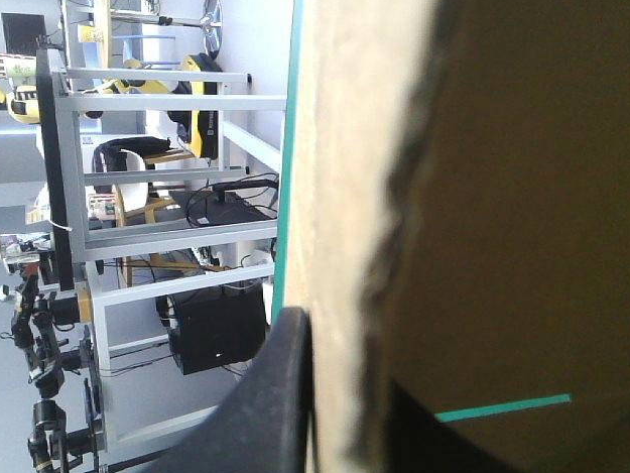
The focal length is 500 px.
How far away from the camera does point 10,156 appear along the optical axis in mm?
4298

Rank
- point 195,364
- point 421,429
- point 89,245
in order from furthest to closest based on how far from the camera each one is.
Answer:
point 195,364 → point 89,245 → point 421,429

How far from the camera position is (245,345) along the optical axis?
8.499ft

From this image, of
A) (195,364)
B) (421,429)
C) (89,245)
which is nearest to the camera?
(421,429)

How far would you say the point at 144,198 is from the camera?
3.10 meters

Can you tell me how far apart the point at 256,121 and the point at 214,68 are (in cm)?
90.1

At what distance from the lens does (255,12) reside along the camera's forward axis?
8.397 feet

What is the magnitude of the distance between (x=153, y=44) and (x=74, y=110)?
9.330 ft

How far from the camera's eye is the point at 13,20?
13.433ft

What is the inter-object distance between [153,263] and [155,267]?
54 mm

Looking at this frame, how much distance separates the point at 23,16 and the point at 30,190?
1.48 m

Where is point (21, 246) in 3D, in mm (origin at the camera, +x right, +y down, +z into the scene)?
(-978, 33, 1672)

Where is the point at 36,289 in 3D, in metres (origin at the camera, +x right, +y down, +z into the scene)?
(-0.981, 0.187, 1.777)

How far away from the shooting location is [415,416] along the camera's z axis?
0.07 meters

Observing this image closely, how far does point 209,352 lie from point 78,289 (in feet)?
2.61

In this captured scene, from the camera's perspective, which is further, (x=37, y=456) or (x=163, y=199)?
(x=163, y=199)

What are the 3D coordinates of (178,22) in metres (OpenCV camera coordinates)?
(-0.969, -1.525, 3.491)

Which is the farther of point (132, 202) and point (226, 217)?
point (132, 202)

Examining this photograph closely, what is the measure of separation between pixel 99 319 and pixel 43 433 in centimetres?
56.8

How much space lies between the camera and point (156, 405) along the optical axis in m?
2.54

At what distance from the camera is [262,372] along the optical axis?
0.09 meters

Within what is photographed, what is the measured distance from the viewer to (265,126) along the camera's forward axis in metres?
2.45

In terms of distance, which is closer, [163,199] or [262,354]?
[262,354]
